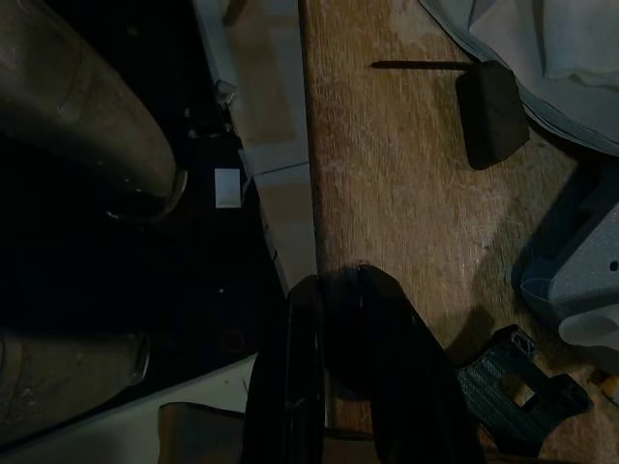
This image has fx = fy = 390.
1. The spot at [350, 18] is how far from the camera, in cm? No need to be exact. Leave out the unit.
14
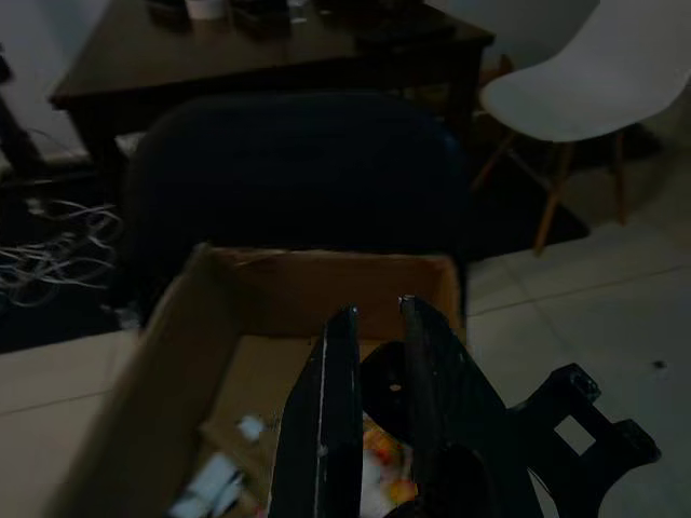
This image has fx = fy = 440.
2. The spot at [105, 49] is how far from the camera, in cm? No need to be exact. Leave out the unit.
82
